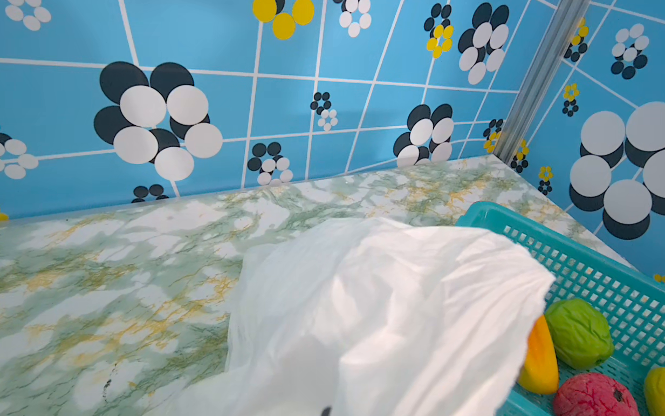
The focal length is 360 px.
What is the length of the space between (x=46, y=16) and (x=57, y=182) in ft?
0.66

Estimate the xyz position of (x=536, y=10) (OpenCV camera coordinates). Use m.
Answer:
(0.380, -0.341, 0.678)

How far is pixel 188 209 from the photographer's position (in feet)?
1.79

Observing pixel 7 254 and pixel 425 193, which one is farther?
pixel 425 193

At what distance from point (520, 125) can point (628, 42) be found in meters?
0.23

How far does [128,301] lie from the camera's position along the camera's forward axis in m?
0.42

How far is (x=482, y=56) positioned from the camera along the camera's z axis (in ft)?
2.27

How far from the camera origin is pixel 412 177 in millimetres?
706

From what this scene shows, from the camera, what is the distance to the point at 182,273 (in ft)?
1.50

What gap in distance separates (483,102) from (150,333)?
716 millimetres

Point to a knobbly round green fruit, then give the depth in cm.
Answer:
(579, 332), 40.5 cm

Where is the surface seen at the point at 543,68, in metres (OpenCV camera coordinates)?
(0.432, -0.264, 0.742)

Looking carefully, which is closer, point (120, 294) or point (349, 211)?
point (120, 294)

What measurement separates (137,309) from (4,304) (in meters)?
0.13

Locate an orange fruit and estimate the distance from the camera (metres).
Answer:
(540, 361), 0.386 metres

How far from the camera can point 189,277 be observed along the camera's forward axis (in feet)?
1.49

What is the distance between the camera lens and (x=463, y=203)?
26.31 inches

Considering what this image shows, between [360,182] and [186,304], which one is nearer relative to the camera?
[186,304]

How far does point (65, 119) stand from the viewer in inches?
18.46
